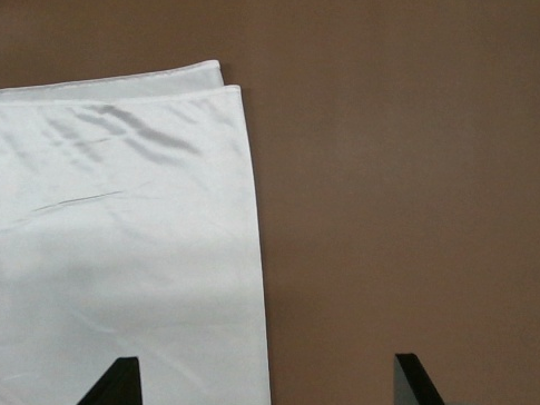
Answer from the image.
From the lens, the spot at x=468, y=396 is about 60.2 centimeters away.
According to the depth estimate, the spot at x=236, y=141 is 61.9 centimeters from the camera.
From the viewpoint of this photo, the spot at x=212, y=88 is 61.7 centimeters away.
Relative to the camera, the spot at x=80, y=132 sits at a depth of 63.8 centimeters.
